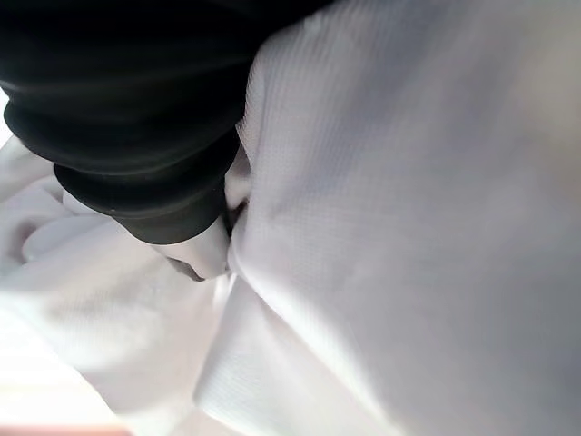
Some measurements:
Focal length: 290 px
(1) Let me know the depth of the point at x=176, y=222. Use cm.
Solution: 6.6
(2) For the log: distance between the point at x=562, y=105 and the point at x=176, y=222, in cm?
Solution: 10.0
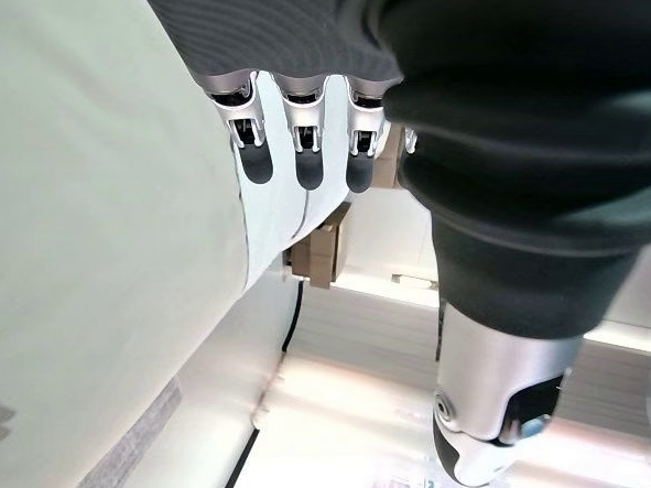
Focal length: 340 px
(3) Let me know the depth of the point at x=88, y=434. Use cm.
Solution: 41.9
(4) For the log: distance between the point at x=142, y=311 and the point at x=247, y=166, in cm?
Solution: 36.8
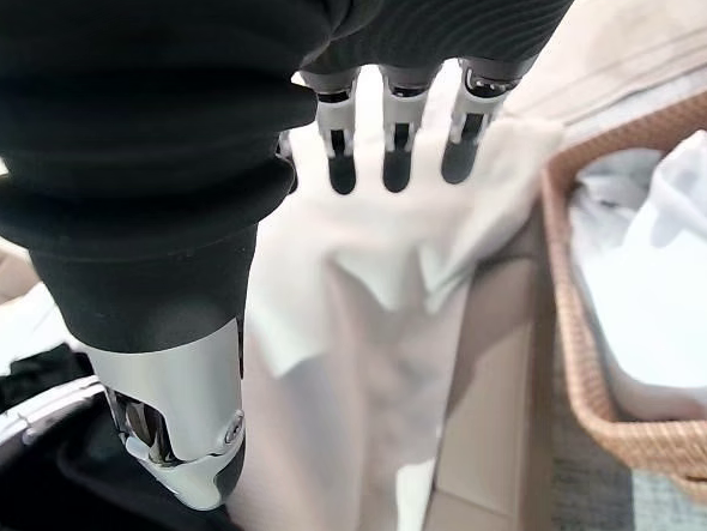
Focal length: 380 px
(5) Let me know the depth of the point at x=332, y=23. Use cm.
Solution: 6.4
(6) For the log: distance between the point at x=525, y=341 and the point at x=683, y=11, in cm?
Solution: 80.0
